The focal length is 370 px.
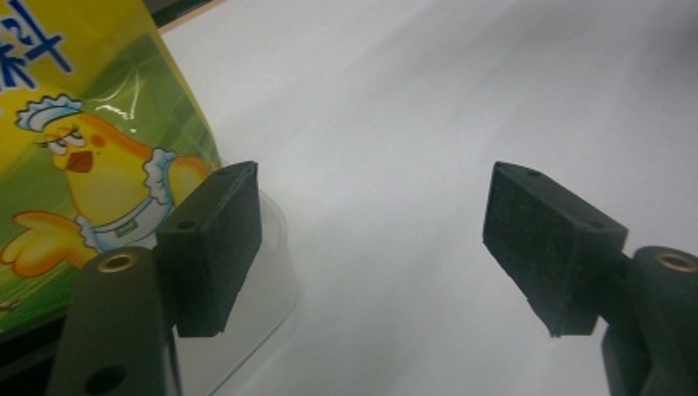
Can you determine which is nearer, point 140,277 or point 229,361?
point 140,277

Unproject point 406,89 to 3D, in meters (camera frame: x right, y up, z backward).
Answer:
(0.044, 0.082, -0.275)

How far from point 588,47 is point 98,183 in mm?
334

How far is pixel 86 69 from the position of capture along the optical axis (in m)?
0.106

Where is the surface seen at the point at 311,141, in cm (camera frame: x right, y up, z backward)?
(-2.6, 3.9, -25.1)

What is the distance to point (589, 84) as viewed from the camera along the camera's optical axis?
25.2cm

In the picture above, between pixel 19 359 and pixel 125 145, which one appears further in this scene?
pixel 125 145

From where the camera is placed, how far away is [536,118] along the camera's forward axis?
23.7 cm

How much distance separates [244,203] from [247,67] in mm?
264

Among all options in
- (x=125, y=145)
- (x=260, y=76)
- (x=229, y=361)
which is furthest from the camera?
(x=260, y=76)

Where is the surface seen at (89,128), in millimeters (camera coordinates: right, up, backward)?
(-79, 21, -110)

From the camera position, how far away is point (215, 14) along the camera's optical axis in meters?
0.417

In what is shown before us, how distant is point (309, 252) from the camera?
194mm

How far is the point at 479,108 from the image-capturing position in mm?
250

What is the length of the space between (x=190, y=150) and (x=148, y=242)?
3.7 centimetres

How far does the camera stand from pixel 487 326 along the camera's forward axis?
157 mm

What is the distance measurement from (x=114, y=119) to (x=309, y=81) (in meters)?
0.201

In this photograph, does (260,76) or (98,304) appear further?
(260,76)

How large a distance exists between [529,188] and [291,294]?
0.126 m

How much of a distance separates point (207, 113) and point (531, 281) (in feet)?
0.883

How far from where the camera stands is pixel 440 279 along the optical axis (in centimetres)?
17.4

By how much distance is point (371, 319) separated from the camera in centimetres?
16.6

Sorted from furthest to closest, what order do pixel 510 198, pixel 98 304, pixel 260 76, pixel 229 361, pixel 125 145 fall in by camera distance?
1. pixel 260 76
2. pixel 229 361
3. pixel 125 145
4. pixel 510 198
5. pixel 98 304
